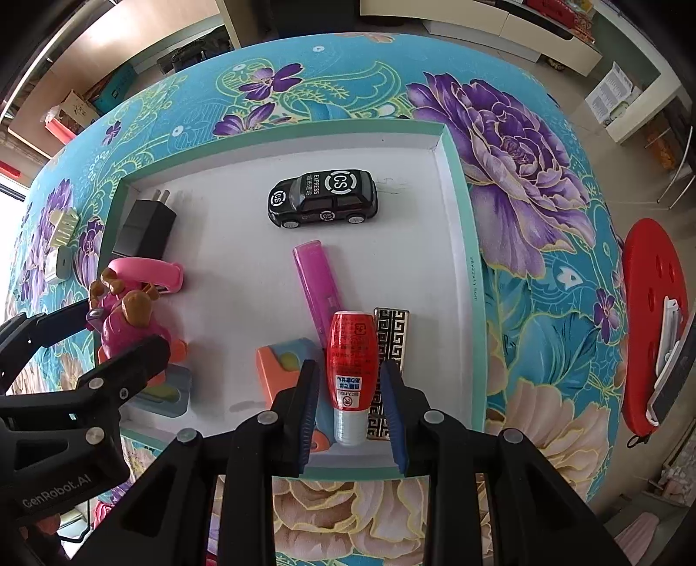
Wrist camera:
Estimate how far from the lens the shiny black toy car is. Measure in inches.
5.9 inches

Guess how far the small barrel-shaped red bottle is from the lens. Measure in inches.
5.2 inches

